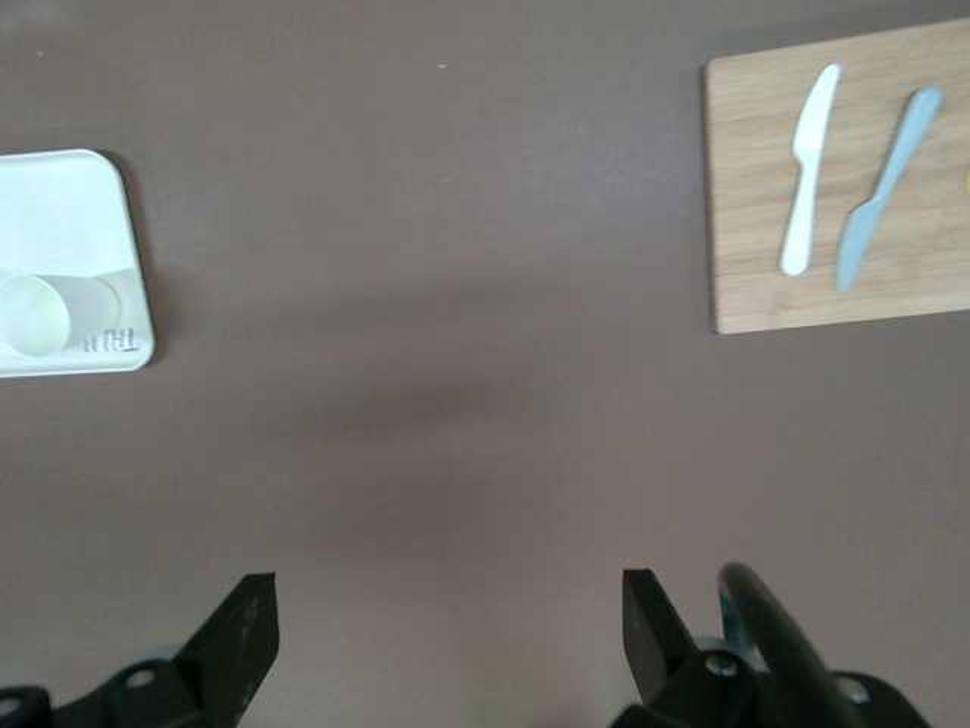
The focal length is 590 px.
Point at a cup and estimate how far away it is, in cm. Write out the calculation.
Position in the image: (49, 311)
Edges: (59, 276), (59, 349)
Apparent span = 349 − 276 = 73 px
Actual span ≈ 6.6 cm
Distance from the camera = focal length × actual span ÷ apparent span = 590 × 6.6 ÷ 73 = 53.3 cm
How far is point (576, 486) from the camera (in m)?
0.61
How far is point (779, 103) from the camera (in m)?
0.50
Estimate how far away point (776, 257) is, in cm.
52.5
